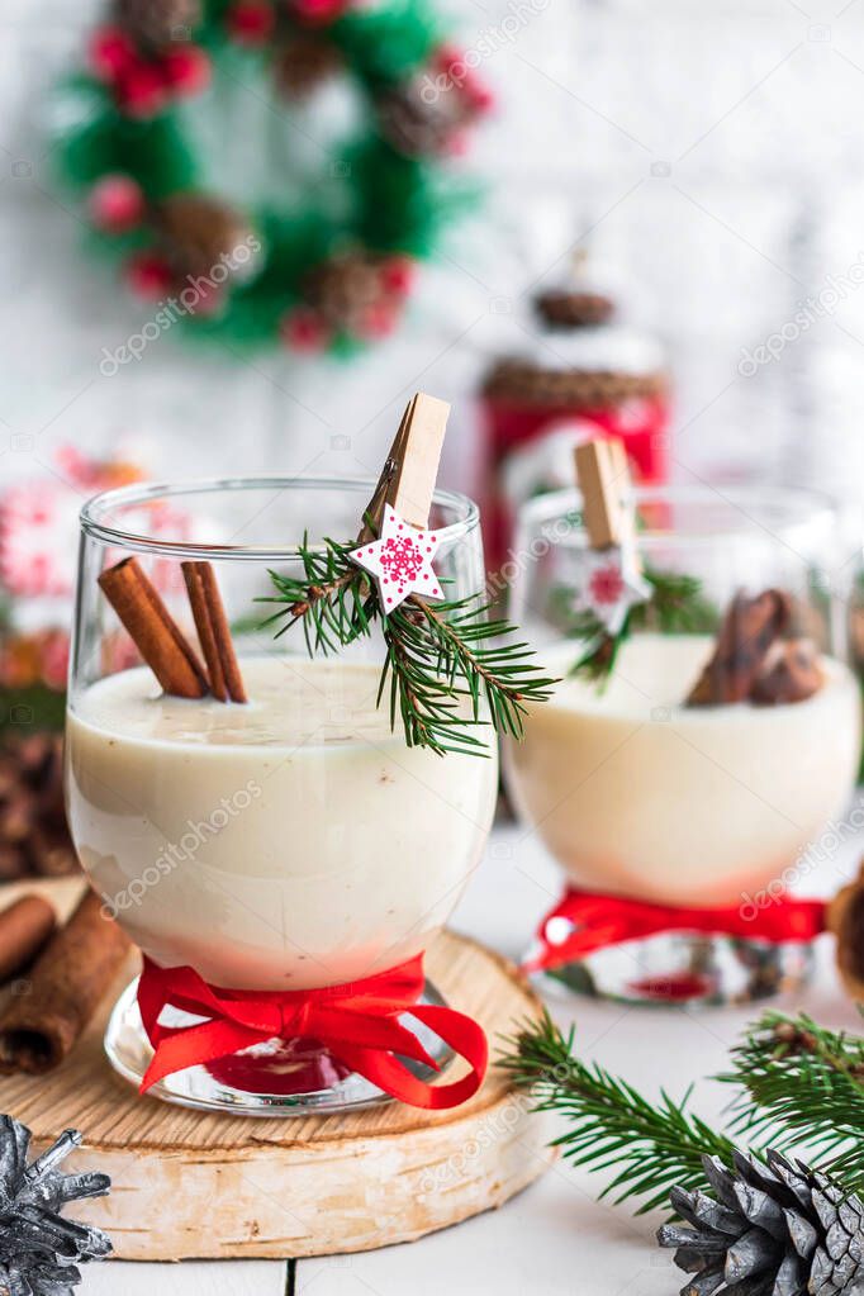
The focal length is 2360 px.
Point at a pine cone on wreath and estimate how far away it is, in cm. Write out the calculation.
Location: (200, 235)
Edges: (155, 210), (251, 261)
Apparent size = sqrt((251 - 155)^2 + (261 - 210)^2) = 109 px
True size: about 3.6 cm
Depth = focal length * true size / apparent size = 2360 * 3.6 / 109 = 77.9 cm
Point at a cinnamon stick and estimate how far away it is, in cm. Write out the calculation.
Location: (153, 628)
Edges: (113, 566), (195, 696)
Apparent size = sqrt((195 - 113)^2 + (696 - 566)^2) = 154 px
True size: about 2.8 cm
Depth = focal length * true size / apparent size = 2360 * 2.8 / 154 = 42.9 cm
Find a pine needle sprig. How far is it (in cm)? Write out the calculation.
Location: (417, 651)
Edges: (270, 573), (526, 713)
Apparent size = sqrt((526 - 270)^2 + (713 - 573)^2) = 292 px
True size: about 5.0 cm
Depth = focal length * true size / apparent size = 2360 * 5.0 / 292 = 40.4 cm
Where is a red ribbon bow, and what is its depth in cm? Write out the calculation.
Location: (318, 1017)
Edges: (141, 1010), (485, 1047)
Apparent size = sqrt((485 - 141)^2 + (1047 - 1010)^2) = 346 px
True size: about 6.4 cm
Depth = focal length * true size / apparent size = 2360 * 6.4 / 346 = 43.7 cm
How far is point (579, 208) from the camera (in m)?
0.85
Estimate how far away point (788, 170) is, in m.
0.86
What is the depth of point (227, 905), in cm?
41.8
